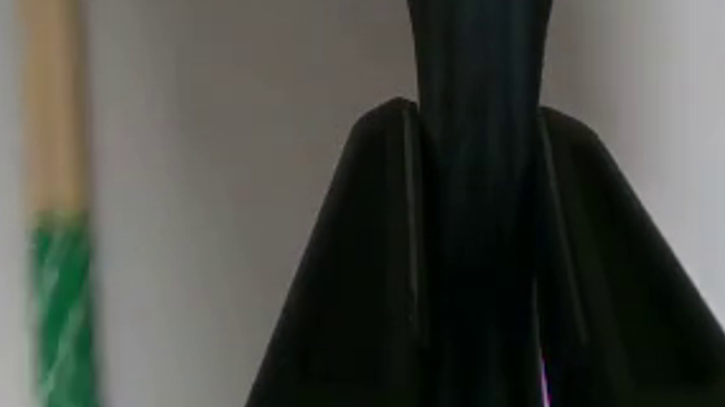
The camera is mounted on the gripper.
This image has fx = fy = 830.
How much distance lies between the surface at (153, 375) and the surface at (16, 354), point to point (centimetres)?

3.3 centimetres

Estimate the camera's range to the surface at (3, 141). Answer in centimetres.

20.4 centimetres

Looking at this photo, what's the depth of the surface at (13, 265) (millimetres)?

205 millimetres

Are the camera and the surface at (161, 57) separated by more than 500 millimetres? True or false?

False

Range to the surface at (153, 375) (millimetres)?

205 millimetres

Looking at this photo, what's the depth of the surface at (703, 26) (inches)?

7.7 inches

